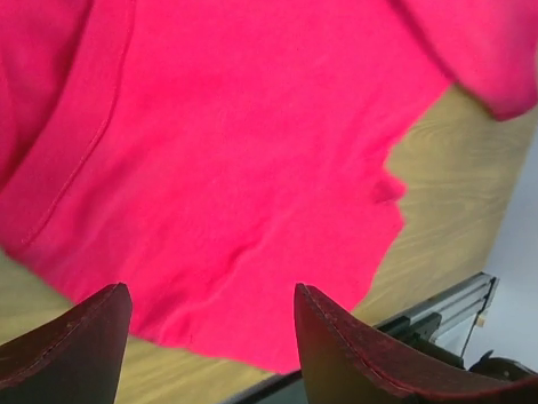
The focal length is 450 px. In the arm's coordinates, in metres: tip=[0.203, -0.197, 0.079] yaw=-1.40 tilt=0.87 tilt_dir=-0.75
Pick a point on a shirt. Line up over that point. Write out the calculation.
Shirt: at (238, 135)
Spot straight below the gripper: (112, 239)
Gap right in the image ≈ 0.075 m
Gap up in the image ≈ 0.035 m
Image right, in the arm's axes = (cos(yaw), sin(yaw)) = (cos(-1.40), sin(-1.40)) = (0.170, -0.985)
Image up, in the arm's axes = (-sin(yaw), cos(yaw)) = (0.985, 0.170)
Move = gap right × image right + gap up × image up = 0.075 × (0.170, -0.985) + 0.035 × (0.985, 0.170) = (0.047, -0.068) m
Target = tip + move = (0.203, -0.197) + (0.047, -0.068) = (0.250, -0.265) m
Length of the move = √(0.047² + (-0.068)²) = 0.083 m
Already lined up (within 0.02 m)? 0.083 ≥ 0.02, so no
